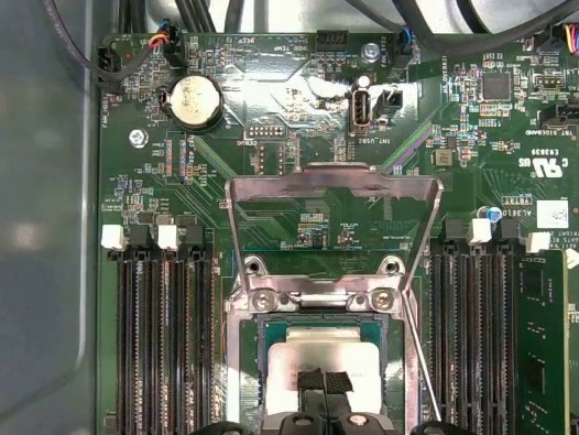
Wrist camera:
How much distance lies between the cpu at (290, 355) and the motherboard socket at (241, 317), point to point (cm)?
About 2.4cm.
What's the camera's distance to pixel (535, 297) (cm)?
About 15.5cm.
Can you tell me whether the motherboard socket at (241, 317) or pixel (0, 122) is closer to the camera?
Pixel (0, 122).
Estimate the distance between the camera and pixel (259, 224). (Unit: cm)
About 17.7cm.
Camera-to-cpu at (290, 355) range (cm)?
About 16.6cm.
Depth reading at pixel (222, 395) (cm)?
About 17.2cm.
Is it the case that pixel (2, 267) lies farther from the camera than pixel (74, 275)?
No.
